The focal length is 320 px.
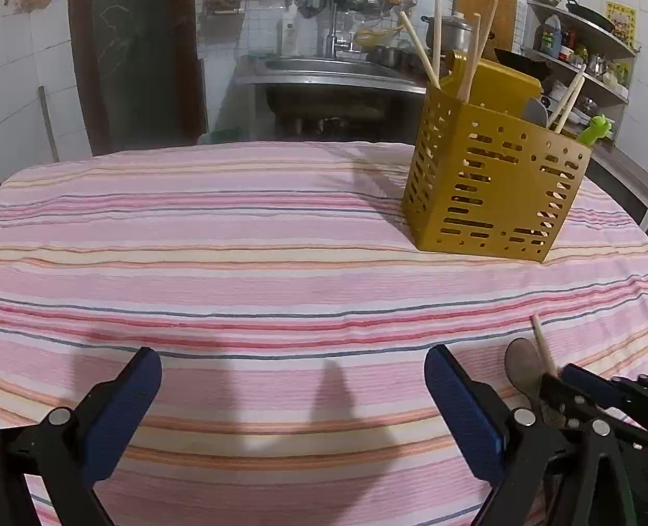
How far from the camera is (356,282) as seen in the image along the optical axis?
22.7 cm

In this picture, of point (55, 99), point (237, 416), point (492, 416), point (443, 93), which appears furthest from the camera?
point (55, 99)

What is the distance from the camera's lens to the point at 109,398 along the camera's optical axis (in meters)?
0.07

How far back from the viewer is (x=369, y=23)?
44.48 inches

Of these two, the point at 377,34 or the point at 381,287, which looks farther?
the point at 377,34

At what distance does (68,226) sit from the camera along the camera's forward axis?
0.23m

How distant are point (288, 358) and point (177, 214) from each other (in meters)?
0.17

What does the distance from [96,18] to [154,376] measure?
1674 millimetres

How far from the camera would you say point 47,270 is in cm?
19.1

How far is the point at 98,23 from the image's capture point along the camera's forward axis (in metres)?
0.87

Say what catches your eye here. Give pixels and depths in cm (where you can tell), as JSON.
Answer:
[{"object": "dark spoon", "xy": [523, 361], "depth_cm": 18.6}, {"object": "green-topped utensil", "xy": [595, 130]}, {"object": "loose chopstick", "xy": [542, 340], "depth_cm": 19.9}, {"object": "yellow perforated utensil holder", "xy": [494, 189], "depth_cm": 22.7}, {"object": "striped pink tablecloth", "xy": [239, 262], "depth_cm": 22.9}]

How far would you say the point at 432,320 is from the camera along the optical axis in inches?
8.23

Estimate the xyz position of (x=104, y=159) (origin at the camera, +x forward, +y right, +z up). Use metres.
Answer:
(0.331, -0.282, 0.137)

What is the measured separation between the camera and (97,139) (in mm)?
1260

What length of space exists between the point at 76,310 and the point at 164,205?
0.13m

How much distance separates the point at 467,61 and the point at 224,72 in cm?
138.3

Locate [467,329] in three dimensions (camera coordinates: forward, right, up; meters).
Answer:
(0.205, 0.101, -0.046)
